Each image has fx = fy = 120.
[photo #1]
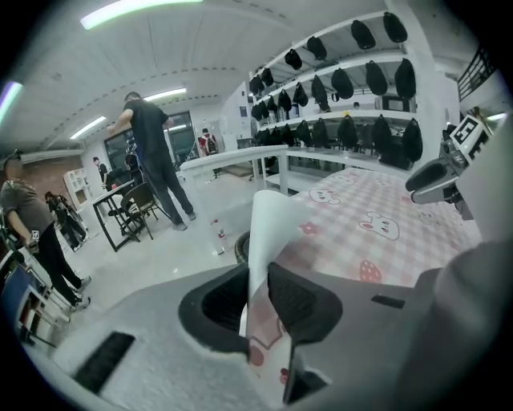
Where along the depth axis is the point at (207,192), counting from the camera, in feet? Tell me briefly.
Approximately 8.1 feet.

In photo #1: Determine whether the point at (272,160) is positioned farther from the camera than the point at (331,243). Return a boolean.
True

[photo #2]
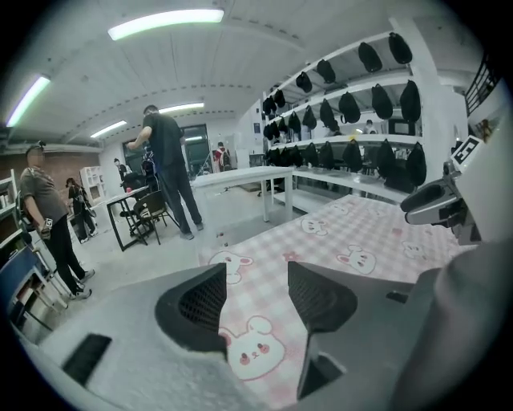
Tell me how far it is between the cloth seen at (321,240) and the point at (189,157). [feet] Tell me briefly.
Close to 17.0 feet.

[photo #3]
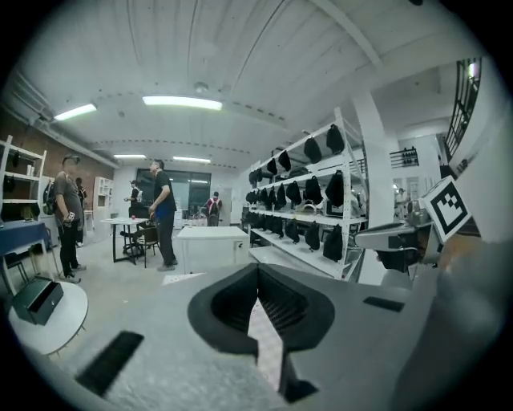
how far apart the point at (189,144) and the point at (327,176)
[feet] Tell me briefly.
approx 12.2 feet

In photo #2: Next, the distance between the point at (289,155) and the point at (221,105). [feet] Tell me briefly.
About 12.0 feet apart.

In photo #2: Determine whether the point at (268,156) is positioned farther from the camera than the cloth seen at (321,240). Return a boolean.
True

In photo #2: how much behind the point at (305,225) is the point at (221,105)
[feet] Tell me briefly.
Around 9.7 feet, I think.

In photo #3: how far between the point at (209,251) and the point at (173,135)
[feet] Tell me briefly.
Around 10.3 feet, point to point.

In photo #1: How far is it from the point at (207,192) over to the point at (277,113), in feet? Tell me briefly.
Roughly 6.5 feet in a straight line.

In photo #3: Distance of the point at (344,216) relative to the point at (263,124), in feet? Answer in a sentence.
I'd say 7.1 feet.

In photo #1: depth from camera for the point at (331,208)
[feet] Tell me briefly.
Close to 0.8 feet.

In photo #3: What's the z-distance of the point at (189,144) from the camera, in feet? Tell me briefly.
10.2 feet or so.

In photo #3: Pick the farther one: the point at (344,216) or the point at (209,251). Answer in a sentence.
The more distant is the point at (209,251).

